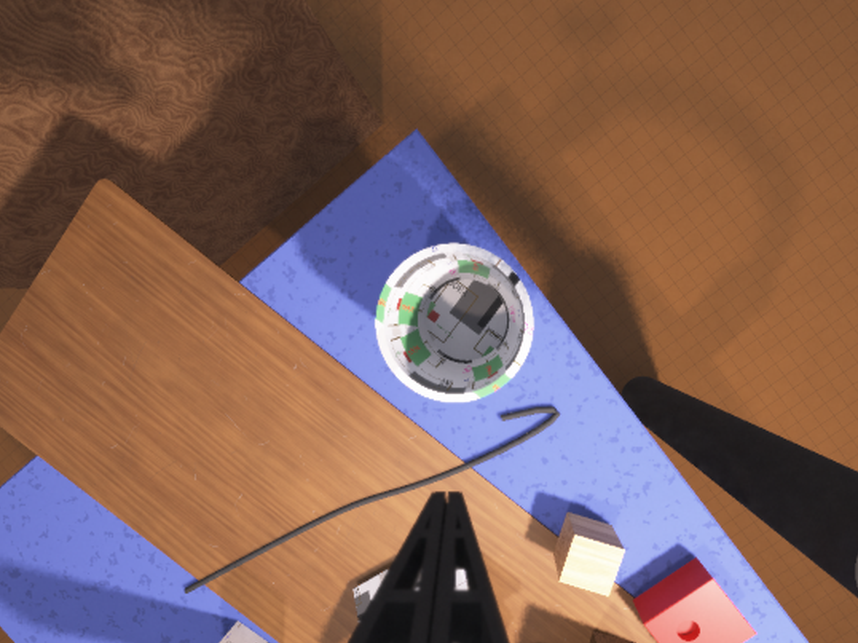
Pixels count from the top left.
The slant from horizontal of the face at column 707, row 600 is 0°.
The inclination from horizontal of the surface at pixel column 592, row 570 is 0°.
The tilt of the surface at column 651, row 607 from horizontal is 89°.
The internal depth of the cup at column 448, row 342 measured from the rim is 9.5 centimetres.
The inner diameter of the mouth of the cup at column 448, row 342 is 7.8 centimetres.
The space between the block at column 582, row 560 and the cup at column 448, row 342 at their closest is 12.9 centimetres.
